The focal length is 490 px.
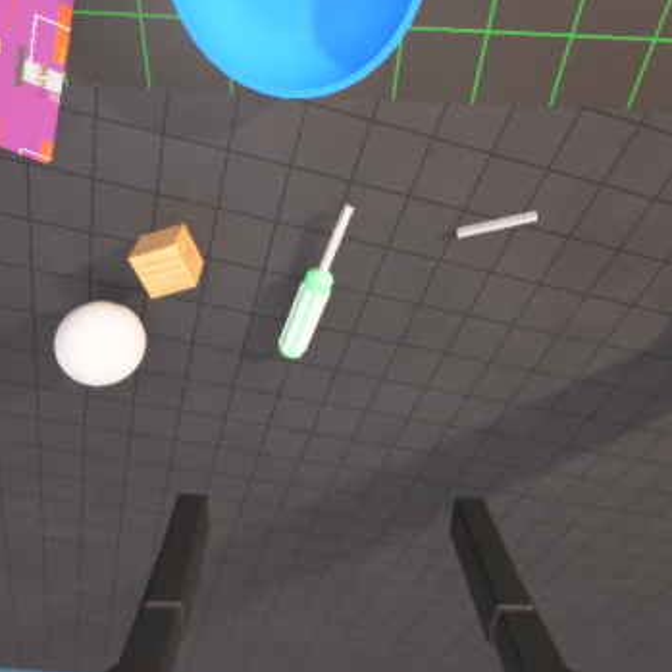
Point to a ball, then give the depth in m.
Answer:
[99, 343], 0.224 m

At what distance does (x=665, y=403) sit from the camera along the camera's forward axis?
0.334m

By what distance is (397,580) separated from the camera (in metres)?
0.461

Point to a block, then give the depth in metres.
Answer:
(166, 260), 0.214 metres

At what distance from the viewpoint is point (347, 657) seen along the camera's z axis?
561mm

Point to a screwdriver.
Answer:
(312,295)

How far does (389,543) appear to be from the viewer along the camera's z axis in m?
0.422

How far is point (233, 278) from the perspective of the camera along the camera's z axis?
0.820ft

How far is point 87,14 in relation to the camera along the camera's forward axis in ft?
0.554

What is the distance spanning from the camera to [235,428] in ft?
1.059

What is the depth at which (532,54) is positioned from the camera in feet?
0.633
